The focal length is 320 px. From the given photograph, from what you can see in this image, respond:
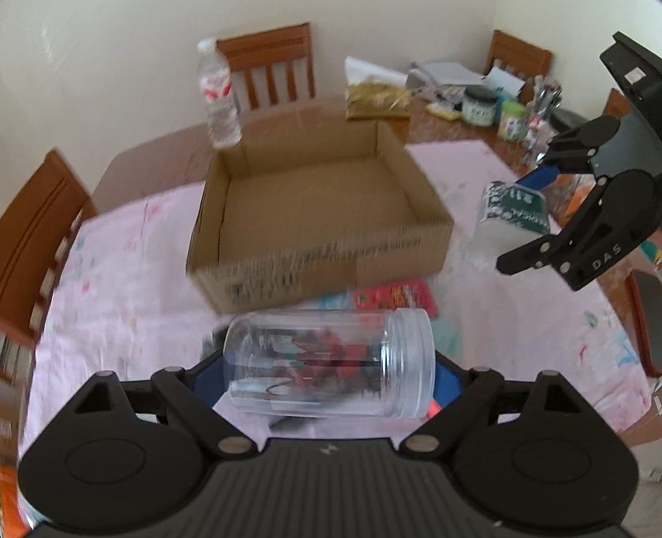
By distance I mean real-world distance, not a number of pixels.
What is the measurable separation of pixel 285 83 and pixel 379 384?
4.356ft

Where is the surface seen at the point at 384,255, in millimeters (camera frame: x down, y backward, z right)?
(-12, -289, 49)

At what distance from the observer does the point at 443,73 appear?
3.601 ft

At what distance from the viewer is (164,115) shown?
1.148m

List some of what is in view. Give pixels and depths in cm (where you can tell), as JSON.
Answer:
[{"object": "clear plastic jar", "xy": [328, 363]}, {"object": "water bottle", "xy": [219, 104]}, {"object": "desk", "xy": [119, 262], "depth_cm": 38.1}, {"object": "open cardboard box", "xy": [315, 211], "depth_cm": 39.7}]

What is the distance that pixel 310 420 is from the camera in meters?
0.247

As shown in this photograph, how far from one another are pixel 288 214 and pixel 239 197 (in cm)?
8.8

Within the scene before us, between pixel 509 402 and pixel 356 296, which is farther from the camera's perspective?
pixel 356 296

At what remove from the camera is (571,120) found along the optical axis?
311mm

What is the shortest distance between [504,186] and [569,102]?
1181 millimetres

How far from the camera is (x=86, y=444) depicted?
0.046 metres

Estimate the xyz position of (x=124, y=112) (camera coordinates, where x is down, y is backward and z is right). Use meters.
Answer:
(-0.700, -1.068, -0.912)

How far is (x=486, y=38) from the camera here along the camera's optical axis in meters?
1.153

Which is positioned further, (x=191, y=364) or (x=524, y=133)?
(x=524, y=133)

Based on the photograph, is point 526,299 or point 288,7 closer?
point 526,299

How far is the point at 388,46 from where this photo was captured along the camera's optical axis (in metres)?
1.158

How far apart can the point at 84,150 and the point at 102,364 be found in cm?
142.2

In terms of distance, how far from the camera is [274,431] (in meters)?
0.243
